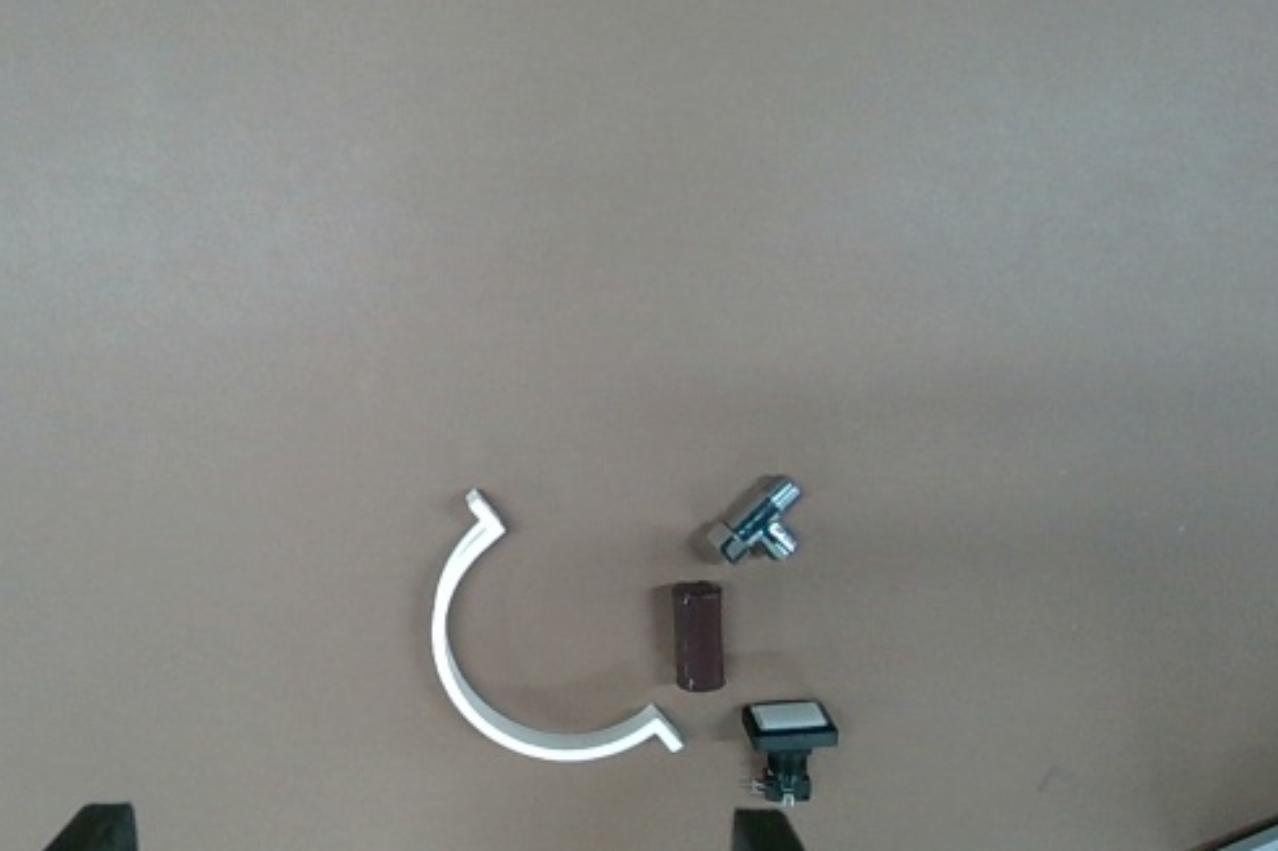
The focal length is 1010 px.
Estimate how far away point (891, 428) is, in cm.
59.8
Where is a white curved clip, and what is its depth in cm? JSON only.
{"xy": [480, 711], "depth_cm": 61.1}
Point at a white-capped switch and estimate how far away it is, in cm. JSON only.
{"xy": [789, 735], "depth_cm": 59.9}
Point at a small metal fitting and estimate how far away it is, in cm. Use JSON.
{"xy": [763, 521], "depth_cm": 58.8}
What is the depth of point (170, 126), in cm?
56.0
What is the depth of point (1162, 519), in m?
0.61
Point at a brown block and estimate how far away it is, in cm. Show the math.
Position in the image: (704, 633)
Edges: (694, 584), (703, 690)
Apparent size = √((703 − 694)² + (690 − 584)²) = 106 px
Physical size ≈ 6.4 cm
Distance from the camera = focal length × physical size / apparent size = 1010 × 6.4 / 106 = 61.0 cm
